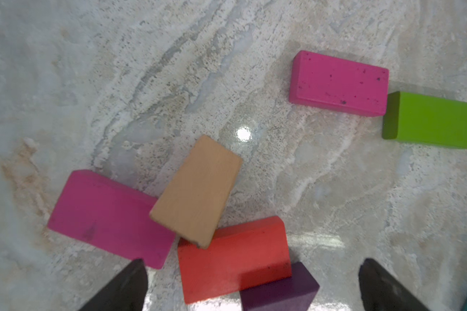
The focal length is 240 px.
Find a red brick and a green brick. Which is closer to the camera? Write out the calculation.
Red brick: at (234, 259), depth: about 13.5 cm
Green brick: at (429, 120), depth: about 15.9 cm
Compare the depths: 13.5 < 15.9
Closer to the camera: red brick
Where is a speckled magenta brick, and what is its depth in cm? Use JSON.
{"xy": [339, 84], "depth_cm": 14.9}
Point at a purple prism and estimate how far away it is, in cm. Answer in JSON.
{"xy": [279, 307], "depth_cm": 12.6}
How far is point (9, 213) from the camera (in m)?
0.130
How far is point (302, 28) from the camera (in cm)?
16.3
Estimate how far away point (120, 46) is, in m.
0.143
